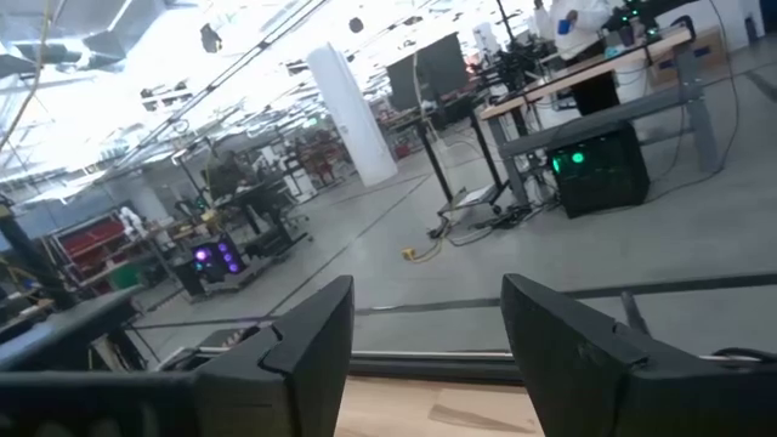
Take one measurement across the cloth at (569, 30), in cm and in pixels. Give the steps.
Real size ~ 47.6 cm
Endpoints: (534, 30), (600, 30)
Size in the image = 600 - 534 = 66 px
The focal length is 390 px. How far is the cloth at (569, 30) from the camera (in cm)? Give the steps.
Distance from the camera = focal length * real size / size in the image = 390 * 47.6 / 66 = 281.3 cm
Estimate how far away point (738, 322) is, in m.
1.266
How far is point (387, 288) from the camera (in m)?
2.947
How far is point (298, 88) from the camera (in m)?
5.259
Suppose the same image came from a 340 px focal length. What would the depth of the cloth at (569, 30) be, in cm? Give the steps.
Distance from the camera = focal length * real size / size in the image = 340 * 47.6 / 66 = 245.2 cm
